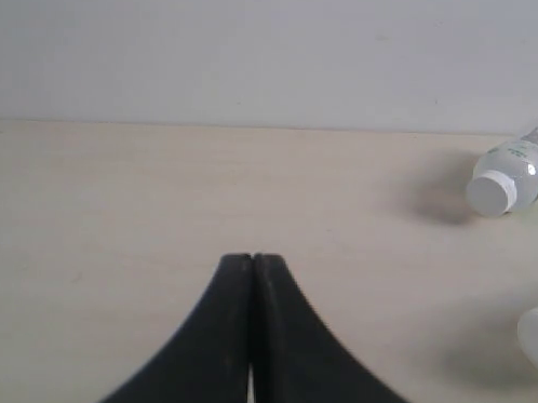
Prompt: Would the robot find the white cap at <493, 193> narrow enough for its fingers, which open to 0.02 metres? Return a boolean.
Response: False

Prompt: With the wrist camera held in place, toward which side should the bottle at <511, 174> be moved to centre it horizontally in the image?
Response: left

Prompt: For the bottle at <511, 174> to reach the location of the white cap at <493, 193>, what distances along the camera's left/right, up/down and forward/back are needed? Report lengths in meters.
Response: 0.020 to the left, 0.017 down, 0.008 back

